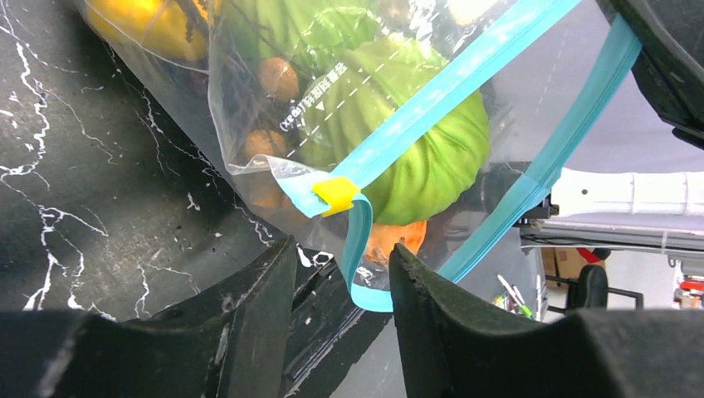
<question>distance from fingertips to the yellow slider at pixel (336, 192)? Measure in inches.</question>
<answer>Something like 1.8 inches.</answer>
